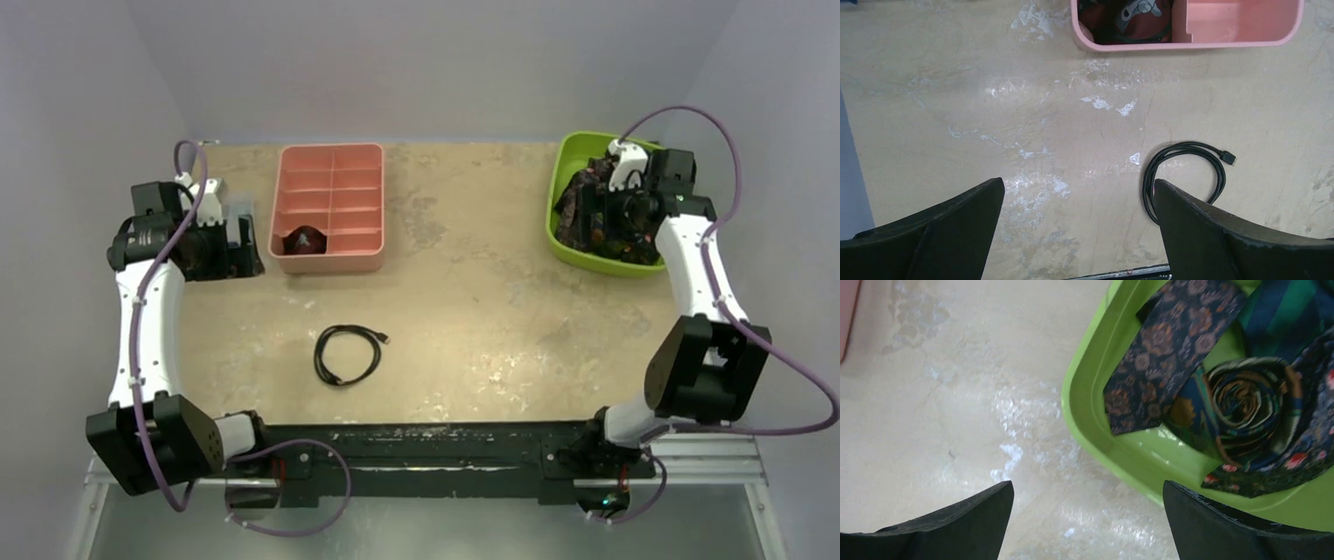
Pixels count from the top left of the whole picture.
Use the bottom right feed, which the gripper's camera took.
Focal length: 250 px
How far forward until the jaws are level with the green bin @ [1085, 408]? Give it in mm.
131
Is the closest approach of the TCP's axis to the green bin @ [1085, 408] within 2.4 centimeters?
no
